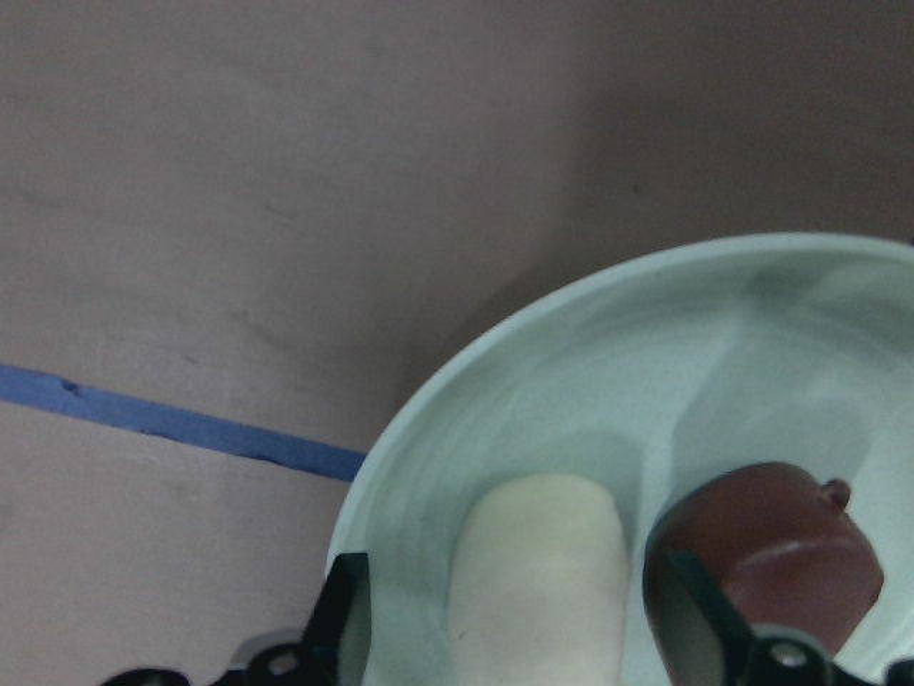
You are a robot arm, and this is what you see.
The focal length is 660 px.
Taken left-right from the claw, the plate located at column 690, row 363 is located 4.4 cm to the right.
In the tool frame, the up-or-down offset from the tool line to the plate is 5.2 cm up.
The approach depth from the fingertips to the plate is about 0.8 cm.
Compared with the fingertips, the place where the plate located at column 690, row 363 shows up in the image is higher.
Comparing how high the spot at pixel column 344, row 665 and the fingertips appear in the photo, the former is lower.
